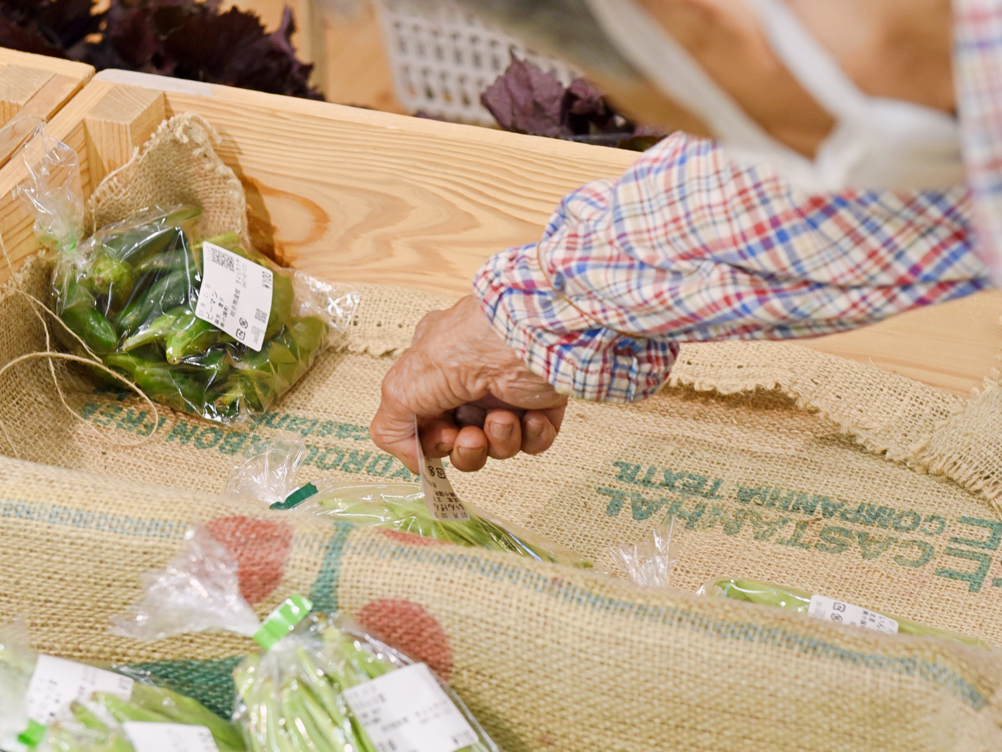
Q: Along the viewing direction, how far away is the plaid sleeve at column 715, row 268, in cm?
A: 99.3 centimeters.
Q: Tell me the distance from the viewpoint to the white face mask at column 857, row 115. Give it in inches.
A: 27.2 inches.
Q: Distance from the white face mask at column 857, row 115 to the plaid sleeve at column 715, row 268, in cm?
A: 30.3 centimeters.
